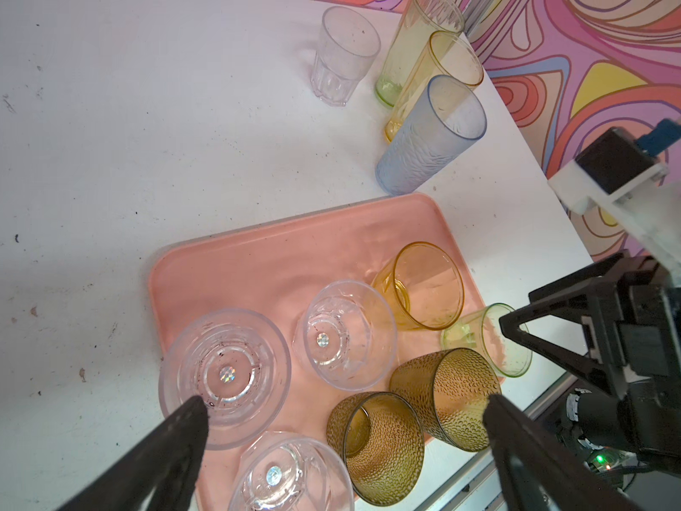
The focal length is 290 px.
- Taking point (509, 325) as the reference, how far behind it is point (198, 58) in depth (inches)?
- 5.8 inches
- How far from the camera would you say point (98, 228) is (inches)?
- 10.9 inches
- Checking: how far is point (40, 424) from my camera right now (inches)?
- 8.7 inches
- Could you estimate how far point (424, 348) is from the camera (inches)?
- 14.0 inches
